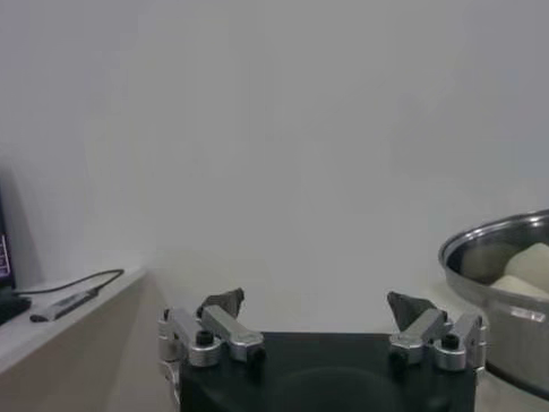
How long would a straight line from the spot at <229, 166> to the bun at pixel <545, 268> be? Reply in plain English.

Estimated: 494 millimeters.

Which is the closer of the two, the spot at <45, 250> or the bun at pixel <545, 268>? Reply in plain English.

The bun at pixel <545, 268> is the nearer one.

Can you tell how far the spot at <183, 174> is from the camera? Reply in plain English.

The depth is 686 millimeters.

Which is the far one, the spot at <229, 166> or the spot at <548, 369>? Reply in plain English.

That would be the spot at <229, 166>.

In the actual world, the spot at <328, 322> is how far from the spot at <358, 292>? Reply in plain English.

Around 80 millimeters.

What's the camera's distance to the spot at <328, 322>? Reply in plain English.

The depth is 691 millimeters.

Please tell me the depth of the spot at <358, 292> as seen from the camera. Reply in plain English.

674 millimeters from the camera.

